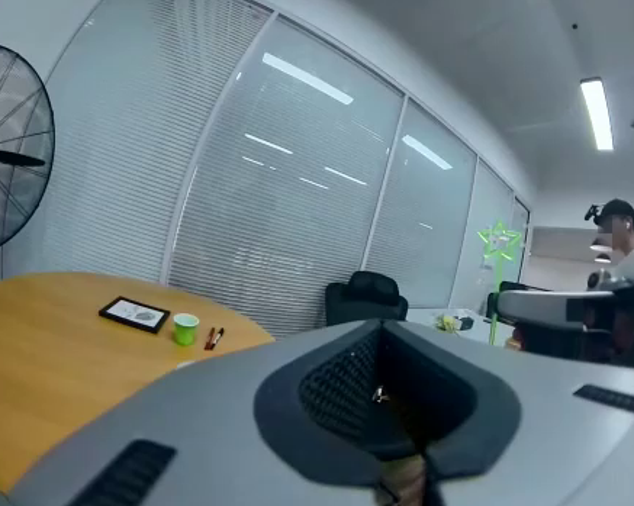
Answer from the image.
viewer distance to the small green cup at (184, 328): 0.62 meters
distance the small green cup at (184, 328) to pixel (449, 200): 1.93 meters
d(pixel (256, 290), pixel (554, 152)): 4.17 meters
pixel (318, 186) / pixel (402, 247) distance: 0.76 meters
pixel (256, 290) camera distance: 1.24 meters
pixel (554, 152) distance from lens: 1.79 meters
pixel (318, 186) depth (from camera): 1.24 meters
